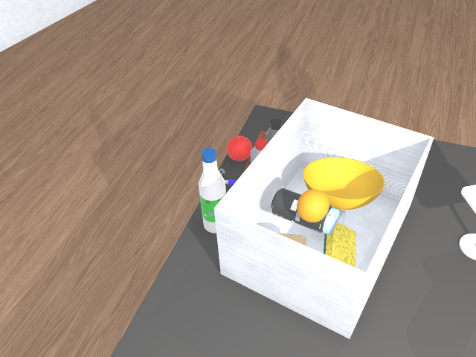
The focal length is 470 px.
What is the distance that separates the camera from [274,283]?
93.4 cm

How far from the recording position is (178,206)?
7.224 feet

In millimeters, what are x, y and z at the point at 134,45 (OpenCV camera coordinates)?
(-728, -932, 3281)

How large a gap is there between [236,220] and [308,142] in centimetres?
41.3

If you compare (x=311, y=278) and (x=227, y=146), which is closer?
(x=311, y=278)

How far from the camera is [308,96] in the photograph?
109.82 inches

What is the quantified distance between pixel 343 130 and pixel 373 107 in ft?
5.568

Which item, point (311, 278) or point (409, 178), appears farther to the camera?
point (409, 178)

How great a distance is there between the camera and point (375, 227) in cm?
110.4

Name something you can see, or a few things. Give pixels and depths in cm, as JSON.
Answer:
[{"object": "jar", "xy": [289, 212], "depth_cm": 98.5}, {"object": "bottle", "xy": [210, 188], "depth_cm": 100.9}]

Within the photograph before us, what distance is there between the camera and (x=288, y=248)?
2.717 feet

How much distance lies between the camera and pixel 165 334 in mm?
936

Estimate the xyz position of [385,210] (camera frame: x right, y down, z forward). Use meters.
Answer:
(0.360, 0.079, 1.140)

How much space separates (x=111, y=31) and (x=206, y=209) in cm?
277.8

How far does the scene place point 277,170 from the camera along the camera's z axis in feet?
3.620

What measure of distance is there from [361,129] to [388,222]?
23.3 cm

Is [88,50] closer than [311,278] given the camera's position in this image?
No

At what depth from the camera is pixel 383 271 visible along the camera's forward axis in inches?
40.30
